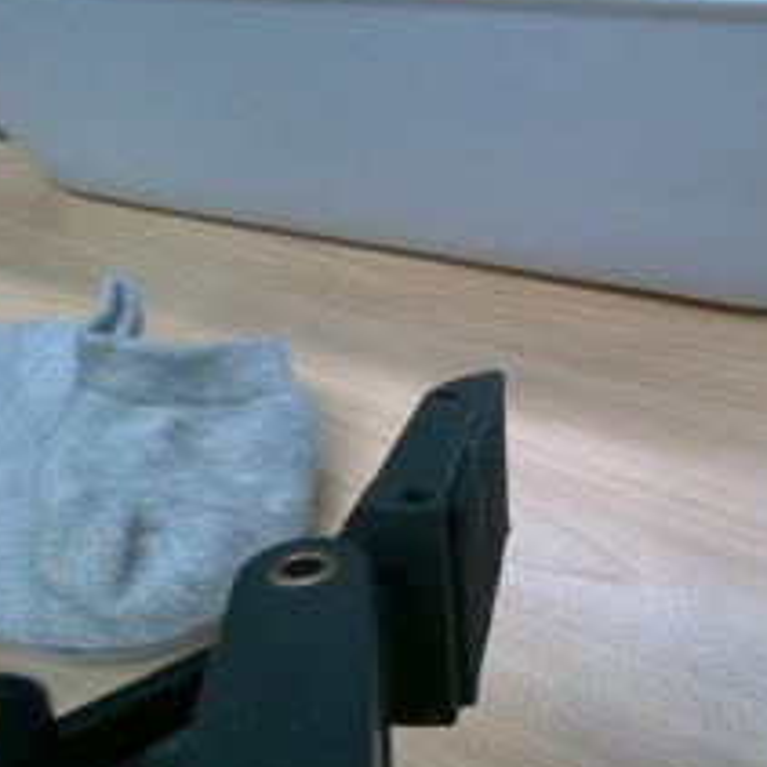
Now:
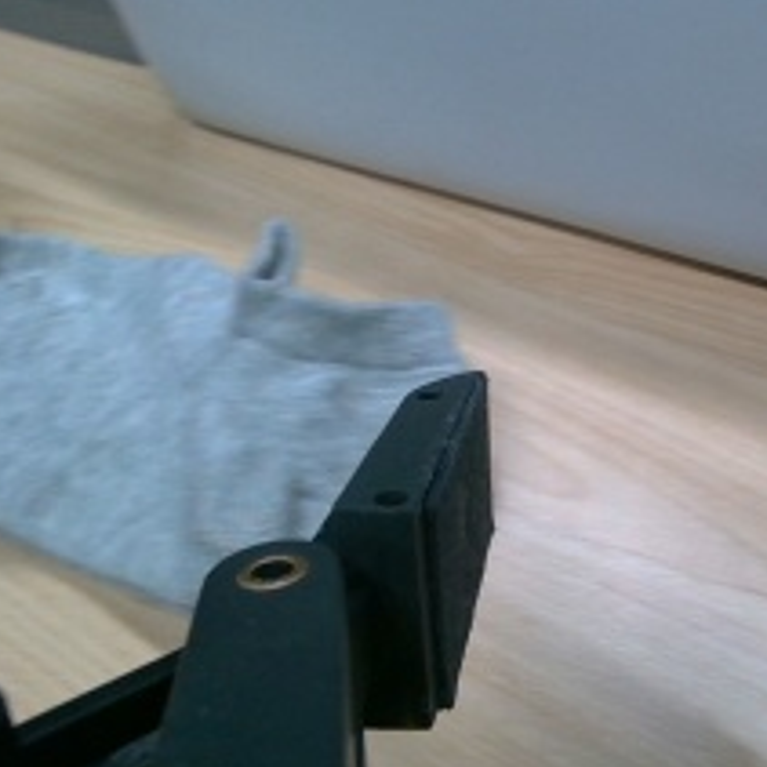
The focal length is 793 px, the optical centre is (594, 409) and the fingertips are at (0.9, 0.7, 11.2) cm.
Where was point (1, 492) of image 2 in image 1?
out of view
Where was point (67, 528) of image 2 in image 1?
out of view
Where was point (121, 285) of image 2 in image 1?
out of view
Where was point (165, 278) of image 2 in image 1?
[24, 342]
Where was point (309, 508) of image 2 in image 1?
[152, 541]
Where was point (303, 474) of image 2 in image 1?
[145, 510]
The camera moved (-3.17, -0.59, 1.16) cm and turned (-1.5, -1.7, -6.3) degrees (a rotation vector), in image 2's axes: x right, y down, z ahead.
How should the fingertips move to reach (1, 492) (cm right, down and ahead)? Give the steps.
Match in image 1: out of view, so can't triangulate
Depth ≈ 15.5 cm
Right of the camera = (x - centre x) × depth / focal length = (1 - 594) × 15.5 / 793 = -11.6 cm
Down from the camera = (y - centre y) × depth / focal length = (492 - 409) × 15.5 / 793 = 1.6 cm
From the fingertips = (right, down, depth) - fingertips = (-11.6, 1.6, 15.5) - (0.9, 0.7, 11.2) = (-12.5, 0.9, 4.3) cm
Between the fingers? no
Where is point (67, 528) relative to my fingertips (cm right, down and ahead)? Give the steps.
Match in image 1: out of view, so can't triangulate
Depth ≈ 15.2 cm
Right of the camera = (x - centre x) × depth / focal length = (67 - 594) × 15.2 / 793 = -10.1 cm
Down from the camera = (y - centre y) × depth / focal length = (528 - 409) × 15.2 / 793 = 2.3 cm
From the fingertips = (right, down, depth) - fingertips = (-10.1, 2.3, 15.2) - (0.9, 0.7, 11.2) = (-11.0, 1.6, 4.0) cm
Between the fingers? no
